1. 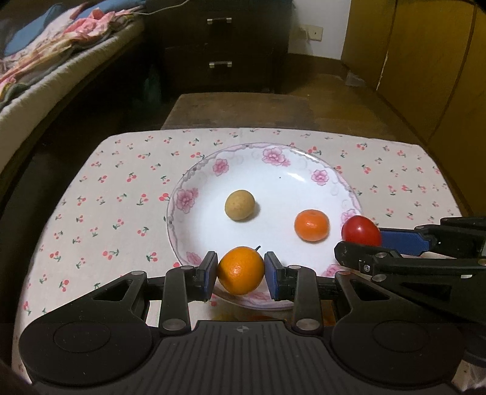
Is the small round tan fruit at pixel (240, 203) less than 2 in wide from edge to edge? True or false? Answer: True
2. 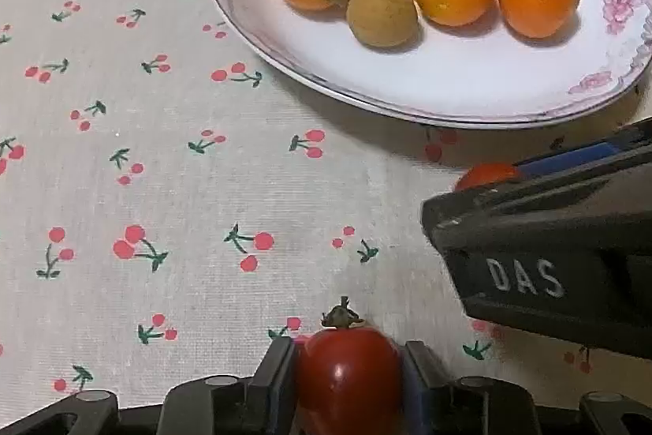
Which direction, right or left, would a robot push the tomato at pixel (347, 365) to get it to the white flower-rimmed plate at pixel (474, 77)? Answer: right
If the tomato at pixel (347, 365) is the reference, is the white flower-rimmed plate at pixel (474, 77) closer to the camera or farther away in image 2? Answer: farther
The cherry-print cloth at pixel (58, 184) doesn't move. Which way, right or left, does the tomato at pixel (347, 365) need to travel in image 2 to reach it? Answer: left
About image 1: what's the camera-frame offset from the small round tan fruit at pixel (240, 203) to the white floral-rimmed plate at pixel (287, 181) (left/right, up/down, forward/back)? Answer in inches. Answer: 2.2 right; 1.0 up; 1.8 forward
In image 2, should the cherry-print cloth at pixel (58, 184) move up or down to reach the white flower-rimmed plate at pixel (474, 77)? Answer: up
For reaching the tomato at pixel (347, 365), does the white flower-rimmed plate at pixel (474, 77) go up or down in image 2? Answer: down
